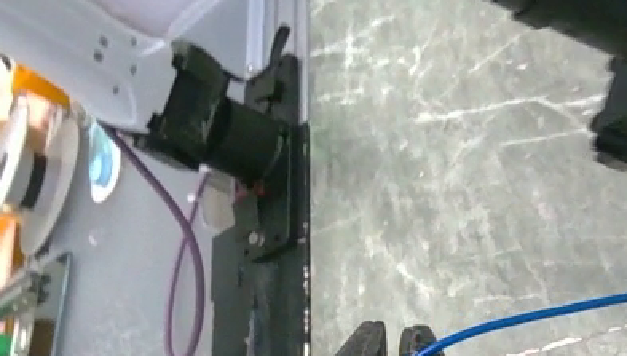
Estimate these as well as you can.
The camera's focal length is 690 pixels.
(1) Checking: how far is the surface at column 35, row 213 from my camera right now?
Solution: Roughly 39.9 in
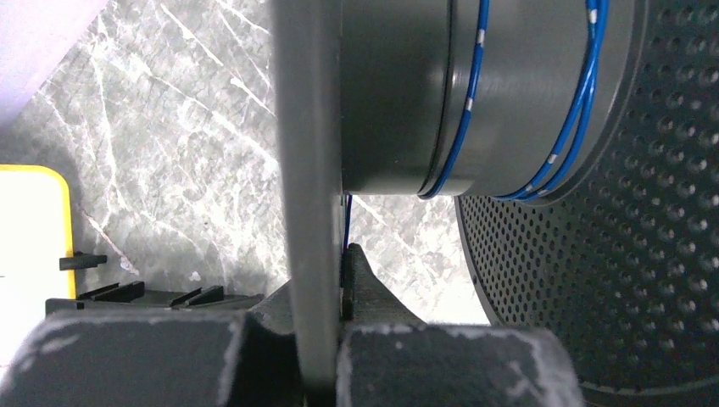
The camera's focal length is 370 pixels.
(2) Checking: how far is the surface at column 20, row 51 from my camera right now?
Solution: Roughly 14.3 in
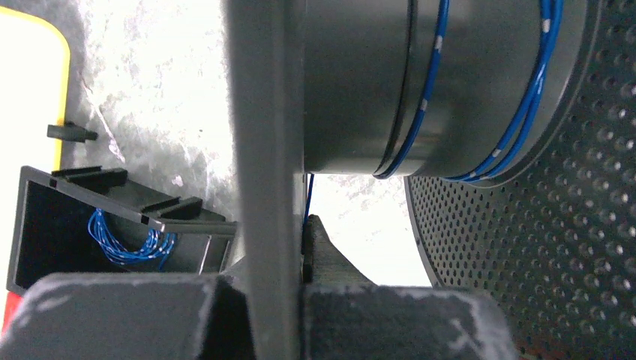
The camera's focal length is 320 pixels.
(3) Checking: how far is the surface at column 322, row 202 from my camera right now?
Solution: Roughly 11.8 in
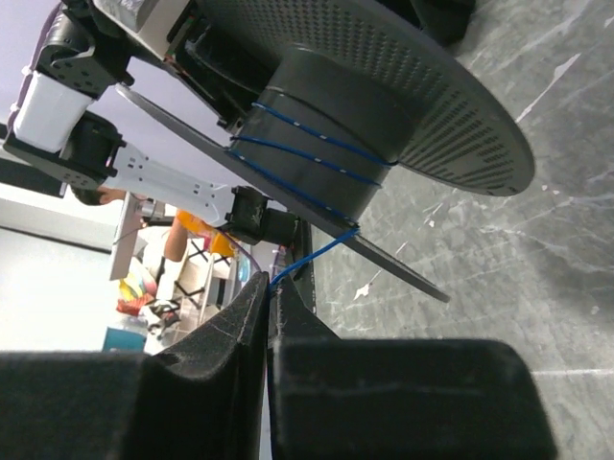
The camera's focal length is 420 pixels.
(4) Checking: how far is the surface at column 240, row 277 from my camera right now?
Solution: Roughly 43.1 in
